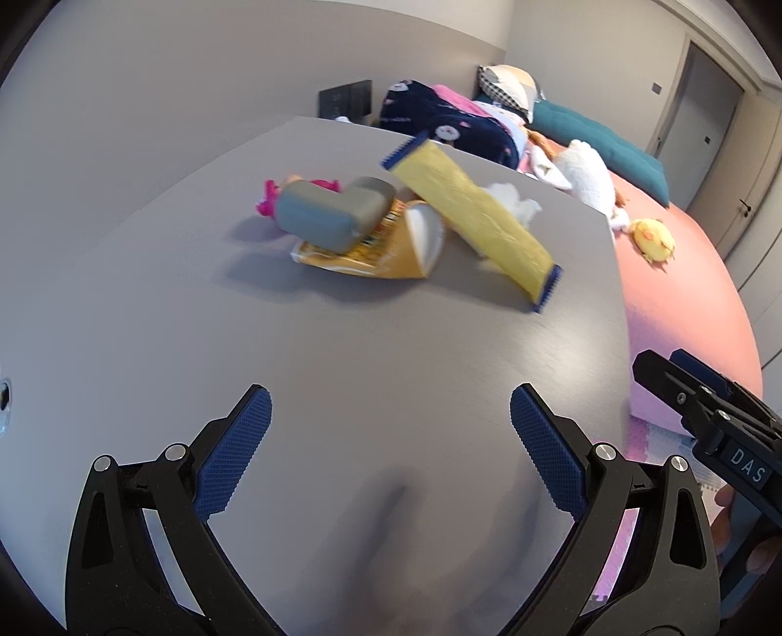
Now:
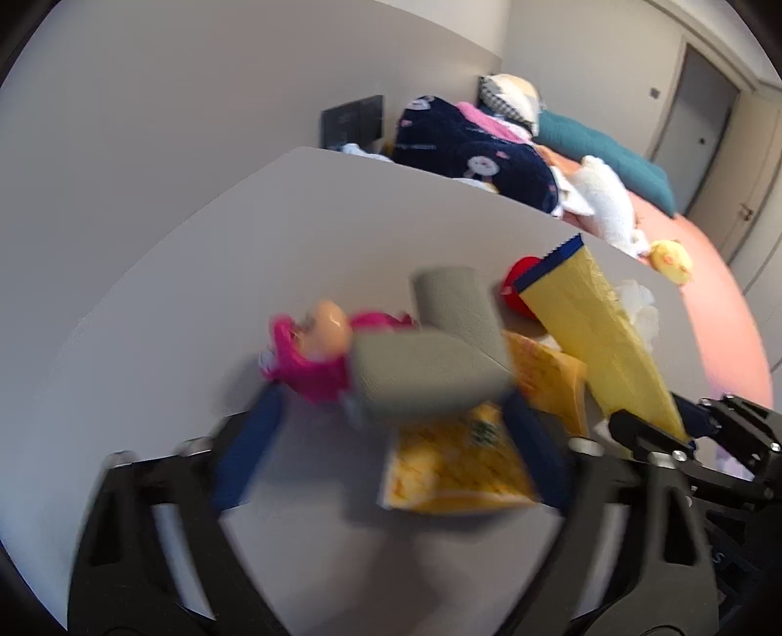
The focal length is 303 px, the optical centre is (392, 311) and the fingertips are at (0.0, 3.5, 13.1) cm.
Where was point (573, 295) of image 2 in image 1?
[429, 169]
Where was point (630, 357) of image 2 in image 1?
[479, 214]
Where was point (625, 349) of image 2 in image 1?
[474, 206]
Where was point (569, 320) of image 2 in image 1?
[431, 187]
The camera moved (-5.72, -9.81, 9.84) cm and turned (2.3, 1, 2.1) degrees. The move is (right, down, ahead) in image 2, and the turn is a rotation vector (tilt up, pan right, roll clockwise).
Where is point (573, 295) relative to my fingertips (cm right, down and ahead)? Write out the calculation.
In image 1: (429, 169)
Lens distortion: too large to triangulate
Depth ~ 13.2 cm
Right of the camera ~ 9.1 cm
Down from the camera ~ -0.8 cm
From the fingertips = (right, down, depth) - fingertips = (9.1, -0.8, 13.2) - (0.0, 3.5, 13.1) = (9.1, -4.3, 0.1) cm
Would the fingertips close on that exact spot? no
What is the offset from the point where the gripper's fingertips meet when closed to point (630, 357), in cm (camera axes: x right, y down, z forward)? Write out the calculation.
In image 1: (479, 214)
Lens distortion: too large to triangulate
Depth ~ 11.4 cm
Right of the camera ~ 11.8 cm
Down from the camera ~ 2.3 cm
From the fingertips = (right, down, depth) - fingertips = (11.8, 2.3, 11.4) - (0.0, 3.5, 13.1) = (11.8, -1.2, -1.7) cm
Would the fingertips close on that exact spot? no
